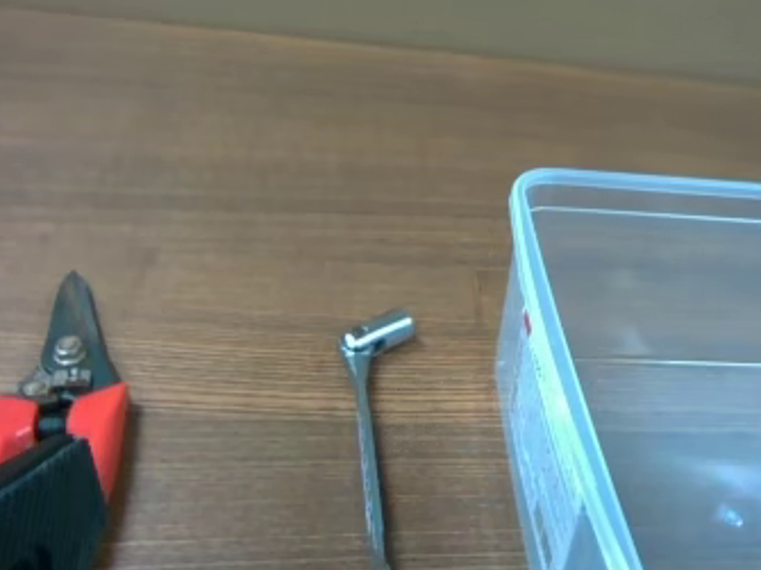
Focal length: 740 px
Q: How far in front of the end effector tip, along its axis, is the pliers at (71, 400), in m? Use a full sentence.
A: Projected onto the approach axis, the distance from the fingertips to the pliers at (71, 400) comes to 0.14 m.
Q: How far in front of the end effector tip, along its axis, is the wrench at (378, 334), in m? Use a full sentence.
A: Projected onto the approach axis, the distance from the fingertips to the wrench at (378, 334) comes to 0.20 m.
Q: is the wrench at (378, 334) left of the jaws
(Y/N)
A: Y
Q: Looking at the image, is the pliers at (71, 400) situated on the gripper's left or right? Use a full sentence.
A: With the gripper as reference, the pliers at (71, 400) sits to the left.
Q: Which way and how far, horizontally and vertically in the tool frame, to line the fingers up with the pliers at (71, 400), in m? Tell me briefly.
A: Shift 0.14 m to the left and 0.11 m down.
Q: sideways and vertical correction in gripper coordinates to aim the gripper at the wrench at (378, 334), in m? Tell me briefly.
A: It's 0.03 m to the left and 0.12 m down.
